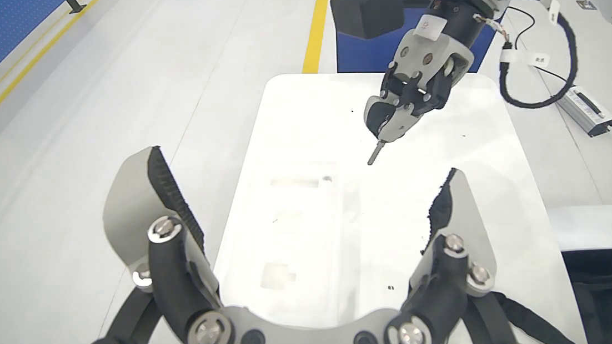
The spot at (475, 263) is 391mm above the table.
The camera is 482mm above the table.
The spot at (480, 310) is 389mm above the table.
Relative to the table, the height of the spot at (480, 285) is 392mm.
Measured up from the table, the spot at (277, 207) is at 29mm.
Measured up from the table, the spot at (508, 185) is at 0mm.
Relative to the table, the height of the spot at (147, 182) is 406mm.
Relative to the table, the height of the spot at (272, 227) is 30mm.
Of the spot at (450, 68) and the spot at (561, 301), the spot at (450, 68) is higher.
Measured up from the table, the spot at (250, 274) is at 33mm.
